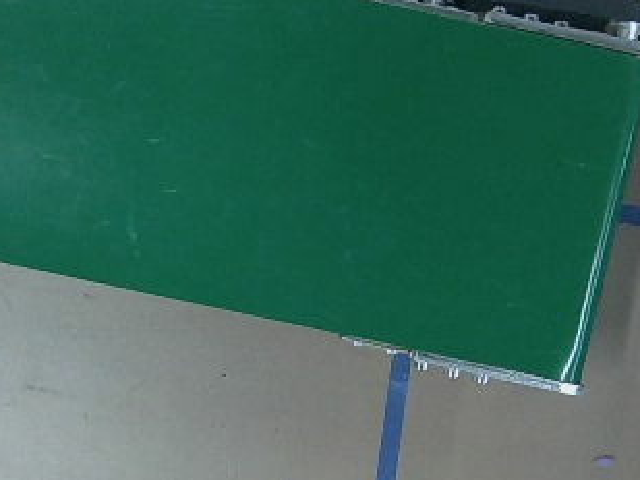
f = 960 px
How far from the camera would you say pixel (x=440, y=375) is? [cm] 50.2 cm
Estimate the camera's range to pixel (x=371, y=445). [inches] 19.8 in
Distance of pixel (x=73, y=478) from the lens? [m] 0.507 m
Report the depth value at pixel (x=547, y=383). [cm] 43.0 cm
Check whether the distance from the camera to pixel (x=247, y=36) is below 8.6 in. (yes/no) no
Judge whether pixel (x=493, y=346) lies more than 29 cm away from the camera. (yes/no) yes
